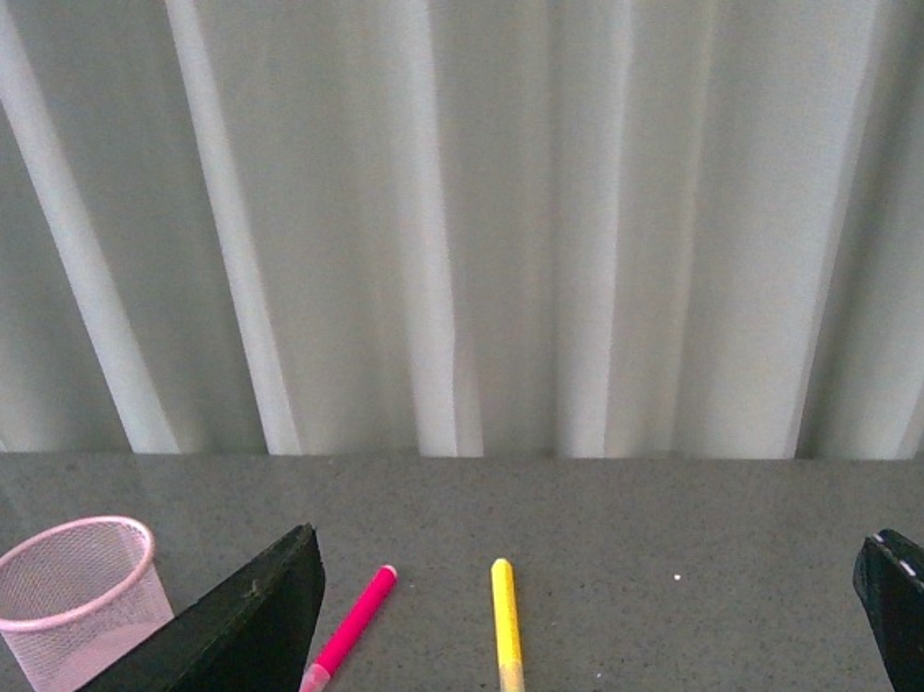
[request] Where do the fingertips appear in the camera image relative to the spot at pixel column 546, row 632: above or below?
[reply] Above
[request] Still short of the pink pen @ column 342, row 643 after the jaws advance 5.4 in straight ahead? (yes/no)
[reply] Yes
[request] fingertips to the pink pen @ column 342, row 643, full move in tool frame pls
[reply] 13.2 cm to the left; 28.9 cm down; 21.9 cm forward
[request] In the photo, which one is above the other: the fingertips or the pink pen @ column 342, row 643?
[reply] The fingertips
